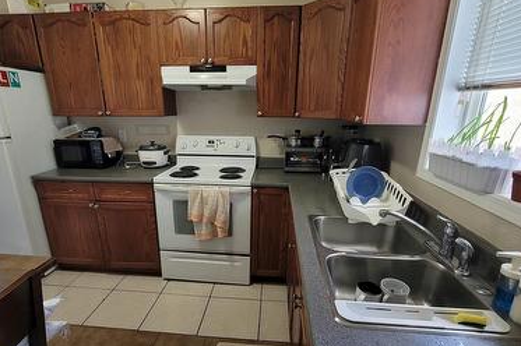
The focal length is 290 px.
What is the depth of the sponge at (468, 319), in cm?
75.5
